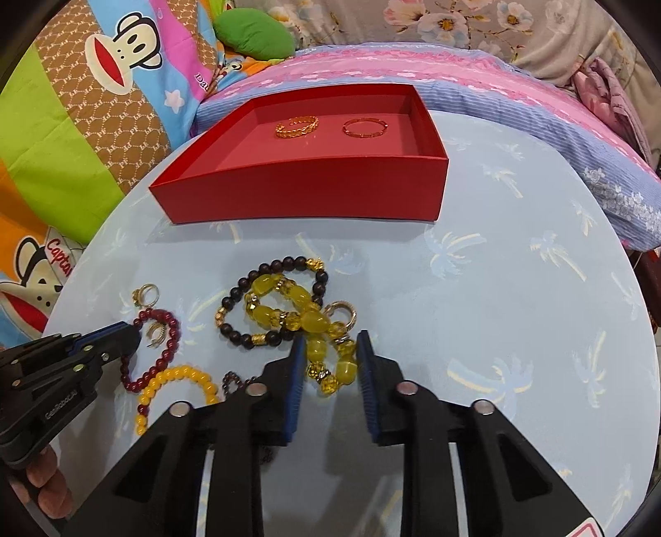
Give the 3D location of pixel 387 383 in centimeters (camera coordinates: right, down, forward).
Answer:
(1.9, 3.7, 8.3)

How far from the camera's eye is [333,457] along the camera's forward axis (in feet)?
0.32

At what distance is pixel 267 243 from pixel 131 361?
5.40 inches

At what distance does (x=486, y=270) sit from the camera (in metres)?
0.14

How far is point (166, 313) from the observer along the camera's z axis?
15.1 centimetres

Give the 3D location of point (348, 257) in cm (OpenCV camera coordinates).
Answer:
(1.0, -1.3, 16.0)

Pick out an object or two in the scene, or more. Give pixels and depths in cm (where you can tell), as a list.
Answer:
- round worktop (517, 289): 12.8 cm
- yellow bracelet (305, 310)

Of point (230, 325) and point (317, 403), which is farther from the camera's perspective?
point (230, 325)

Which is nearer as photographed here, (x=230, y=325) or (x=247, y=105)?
(x=230, y=325)

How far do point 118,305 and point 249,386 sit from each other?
188 millimetres

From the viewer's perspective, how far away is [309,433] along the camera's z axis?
0.10 m

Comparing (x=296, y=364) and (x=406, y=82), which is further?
(x=406, y=82)

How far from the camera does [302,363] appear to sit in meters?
0.10

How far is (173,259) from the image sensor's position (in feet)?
0.62

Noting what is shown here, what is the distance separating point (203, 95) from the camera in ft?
1.41

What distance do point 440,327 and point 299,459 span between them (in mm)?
98

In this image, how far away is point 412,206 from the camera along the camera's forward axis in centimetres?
15.8

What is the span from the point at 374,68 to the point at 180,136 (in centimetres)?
43.9
